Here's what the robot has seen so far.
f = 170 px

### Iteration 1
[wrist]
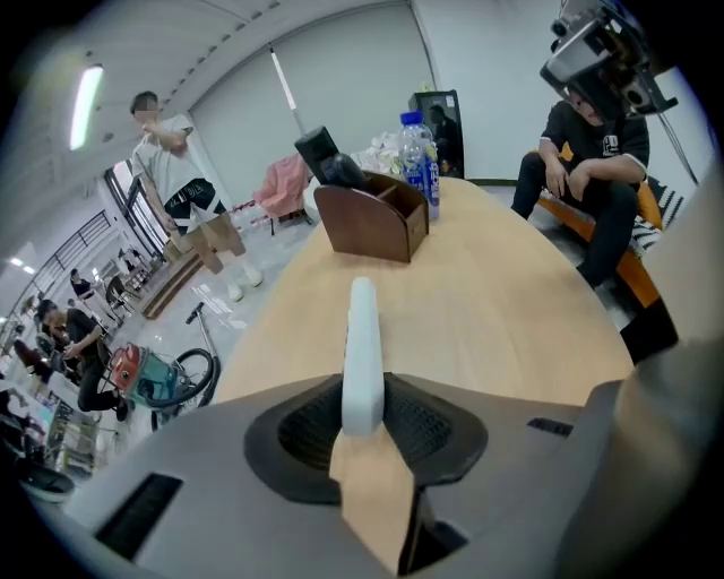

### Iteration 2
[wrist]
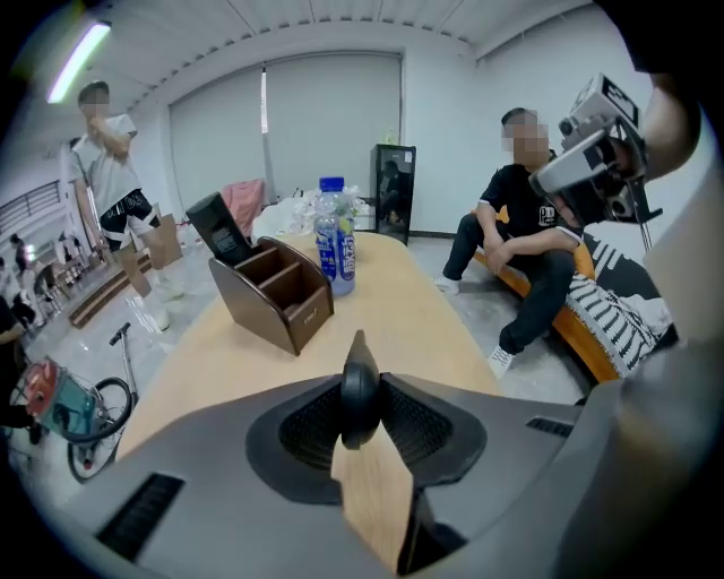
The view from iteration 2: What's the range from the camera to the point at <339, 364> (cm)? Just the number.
21.0
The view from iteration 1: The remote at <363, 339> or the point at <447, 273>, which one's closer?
remote at <363, 339>

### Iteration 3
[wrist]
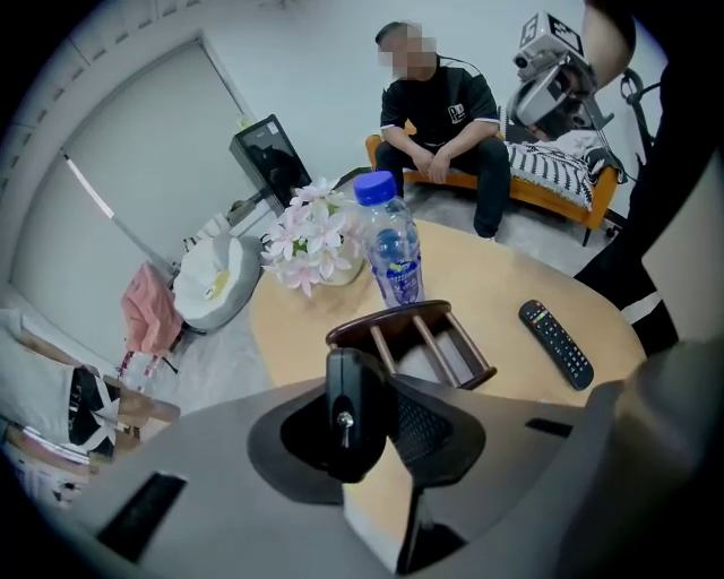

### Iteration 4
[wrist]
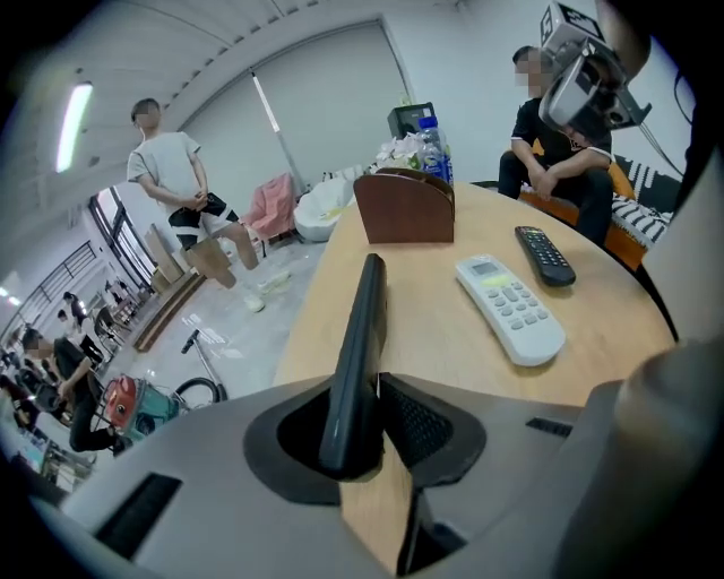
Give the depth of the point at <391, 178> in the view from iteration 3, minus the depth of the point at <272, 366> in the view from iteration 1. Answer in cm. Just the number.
-3.5
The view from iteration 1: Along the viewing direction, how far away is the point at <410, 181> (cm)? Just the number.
28.2
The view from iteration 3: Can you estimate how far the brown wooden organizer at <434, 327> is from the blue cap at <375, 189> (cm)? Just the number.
18.6
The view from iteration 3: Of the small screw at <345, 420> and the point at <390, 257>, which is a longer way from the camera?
point at <390, 257>
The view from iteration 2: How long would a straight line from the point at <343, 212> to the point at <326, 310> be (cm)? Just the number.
15.8
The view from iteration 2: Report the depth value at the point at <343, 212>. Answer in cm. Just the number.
25.4
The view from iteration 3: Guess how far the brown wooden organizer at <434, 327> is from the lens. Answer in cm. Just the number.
22.4
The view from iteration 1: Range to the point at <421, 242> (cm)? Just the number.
27.6
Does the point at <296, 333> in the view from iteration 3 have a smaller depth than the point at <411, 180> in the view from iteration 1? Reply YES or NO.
NO.
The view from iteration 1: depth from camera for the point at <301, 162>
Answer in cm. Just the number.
180.8
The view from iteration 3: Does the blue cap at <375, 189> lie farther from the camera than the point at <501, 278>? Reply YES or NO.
NO.
